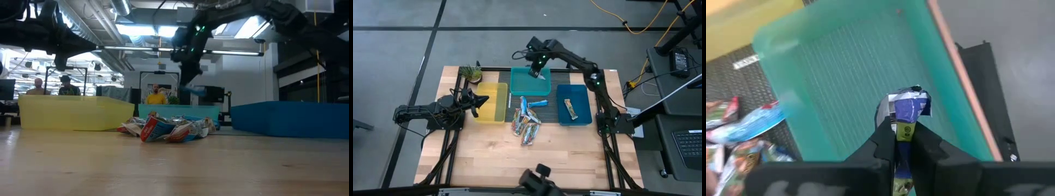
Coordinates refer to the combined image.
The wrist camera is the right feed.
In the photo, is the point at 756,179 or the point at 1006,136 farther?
the point at 1006,136

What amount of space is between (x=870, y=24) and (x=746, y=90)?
0.199m

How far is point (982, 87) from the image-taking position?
25.0 centimetres

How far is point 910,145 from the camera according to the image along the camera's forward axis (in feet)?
0.280

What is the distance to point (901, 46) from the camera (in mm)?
244

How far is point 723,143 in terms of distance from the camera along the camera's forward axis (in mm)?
244

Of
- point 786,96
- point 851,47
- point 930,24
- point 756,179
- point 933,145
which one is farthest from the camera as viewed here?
point 851,47

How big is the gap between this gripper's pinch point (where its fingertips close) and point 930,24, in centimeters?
13.1

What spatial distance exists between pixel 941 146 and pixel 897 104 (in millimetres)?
27

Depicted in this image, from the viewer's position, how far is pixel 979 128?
18.2 cm

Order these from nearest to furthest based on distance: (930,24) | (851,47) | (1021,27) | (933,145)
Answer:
(933,145)
(930,24)
(851,47)
(1021,27)

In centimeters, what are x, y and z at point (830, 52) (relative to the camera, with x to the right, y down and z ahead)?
(-6.9, -6.4, 24.5)

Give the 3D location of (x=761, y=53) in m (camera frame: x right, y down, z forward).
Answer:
(-0.132, -0.050, 0.194)

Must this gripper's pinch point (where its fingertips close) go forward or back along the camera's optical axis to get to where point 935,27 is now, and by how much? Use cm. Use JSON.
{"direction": "forward", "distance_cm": 7.2}

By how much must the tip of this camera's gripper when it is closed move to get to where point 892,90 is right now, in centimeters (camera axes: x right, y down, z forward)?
(0.7, -2.9, 13.6)

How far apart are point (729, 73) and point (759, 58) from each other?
0.339ft

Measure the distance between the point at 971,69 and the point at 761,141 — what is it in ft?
1.036

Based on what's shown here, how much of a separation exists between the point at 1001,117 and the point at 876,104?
0.589 feet

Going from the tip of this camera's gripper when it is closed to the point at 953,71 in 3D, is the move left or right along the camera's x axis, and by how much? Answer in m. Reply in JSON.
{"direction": "right", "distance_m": 0.066}

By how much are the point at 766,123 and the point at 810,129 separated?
58mm

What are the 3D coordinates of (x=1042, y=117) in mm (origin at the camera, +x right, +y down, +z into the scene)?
(641, 77, 687)

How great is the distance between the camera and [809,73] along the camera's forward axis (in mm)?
247

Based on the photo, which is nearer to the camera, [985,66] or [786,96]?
[786,96]

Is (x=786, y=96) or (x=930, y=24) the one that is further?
(x=786, y=96)

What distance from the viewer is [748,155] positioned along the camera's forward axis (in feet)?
0.780

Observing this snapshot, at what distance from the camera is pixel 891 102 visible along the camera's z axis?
0.289 ft

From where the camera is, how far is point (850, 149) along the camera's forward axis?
24.9 centimetres
